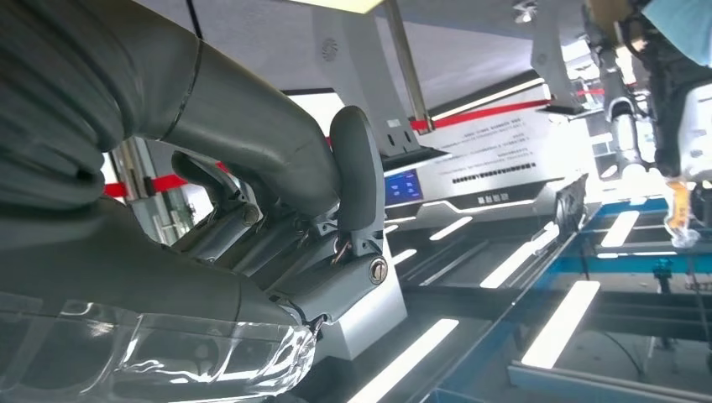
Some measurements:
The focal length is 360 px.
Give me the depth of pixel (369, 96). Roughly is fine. 1.38 m
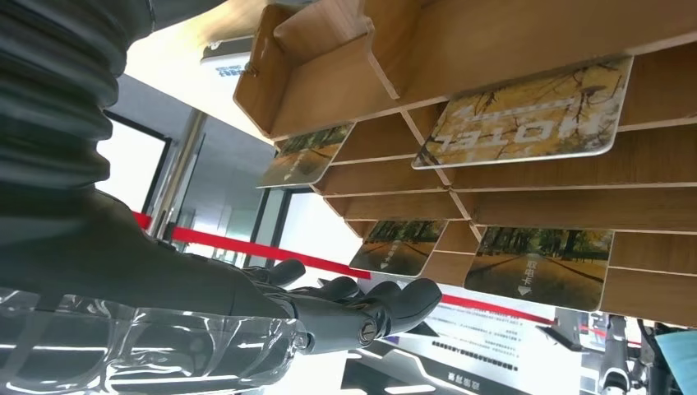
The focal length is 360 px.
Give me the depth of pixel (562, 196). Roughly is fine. 0.16 m
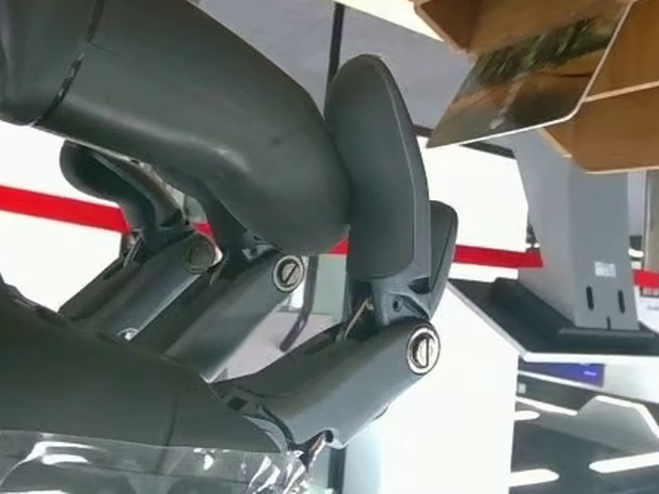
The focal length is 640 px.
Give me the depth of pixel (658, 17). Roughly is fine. 0.17 m
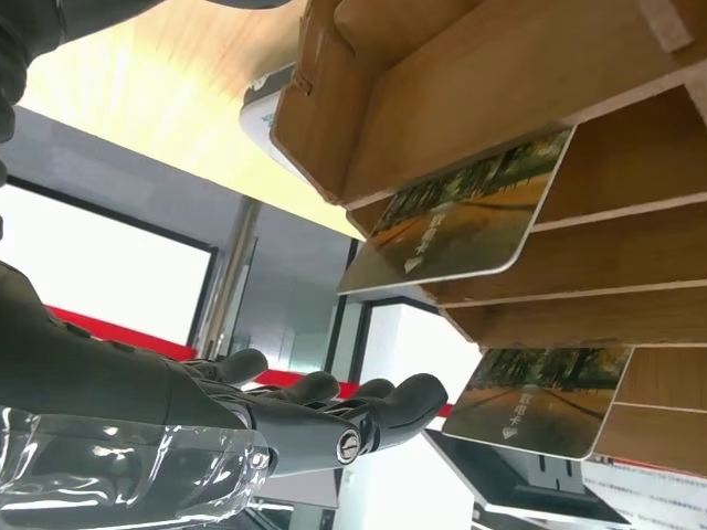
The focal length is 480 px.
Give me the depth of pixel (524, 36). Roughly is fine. 0.11 m
